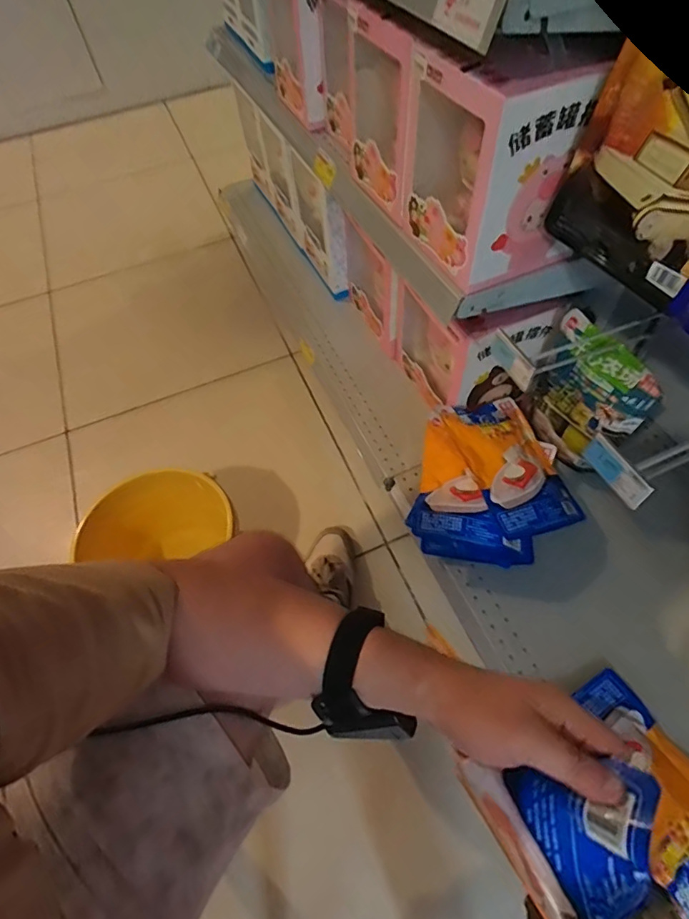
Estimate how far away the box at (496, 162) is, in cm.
59.5
